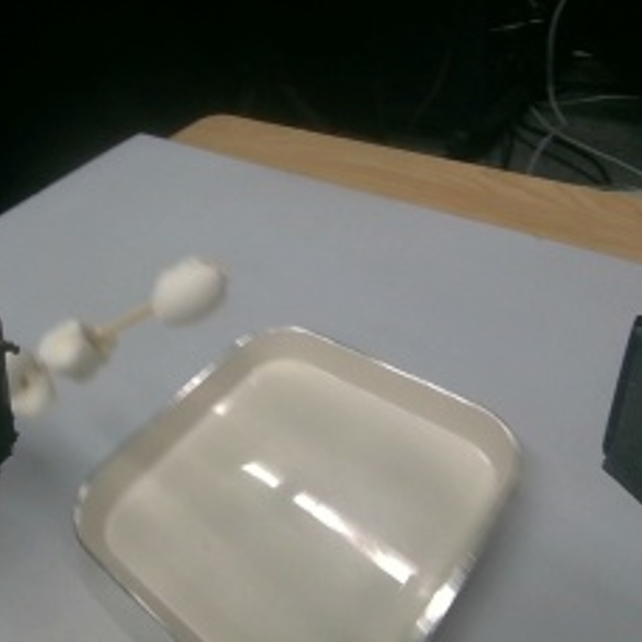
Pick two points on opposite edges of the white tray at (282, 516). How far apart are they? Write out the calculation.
Real span ~ 15.0 cm
Edge pixels: (144, 431), (456, 587)
Apparent span = sqrt((456 - 144)**2 + (587 - 431)**2) = 349 px
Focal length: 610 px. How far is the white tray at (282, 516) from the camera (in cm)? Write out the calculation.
Distance = focal length * real span / apparent span = 610 * 15.0 / 349 = 26.2 cm
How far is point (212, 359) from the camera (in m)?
0.345
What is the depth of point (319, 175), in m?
0.513
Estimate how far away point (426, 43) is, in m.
1.369
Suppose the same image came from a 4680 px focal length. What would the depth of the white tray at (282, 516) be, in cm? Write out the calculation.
Distance = focal length * real span / apparent span = 4680 * 15.0 / 349 = 201.1 cm
